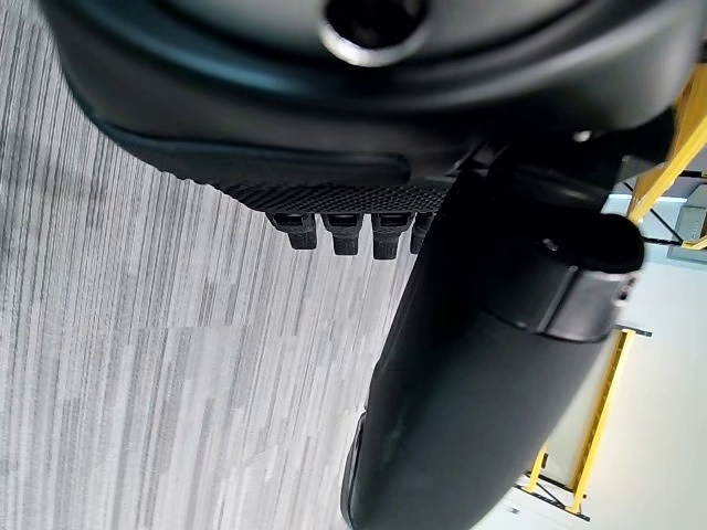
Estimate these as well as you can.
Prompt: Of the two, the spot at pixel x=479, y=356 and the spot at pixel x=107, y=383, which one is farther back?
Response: spot at pixel x=107, y=383

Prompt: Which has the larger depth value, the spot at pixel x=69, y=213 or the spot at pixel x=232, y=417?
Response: spot at pixel x=232, y=417

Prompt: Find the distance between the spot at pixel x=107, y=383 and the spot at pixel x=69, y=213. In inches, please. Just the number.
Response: 13.0

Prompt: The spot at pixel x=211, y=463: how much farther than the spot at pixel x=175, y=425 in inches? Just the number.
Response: 5.0

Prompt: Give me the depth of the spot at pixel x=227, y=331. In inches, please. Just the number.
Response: 34.2

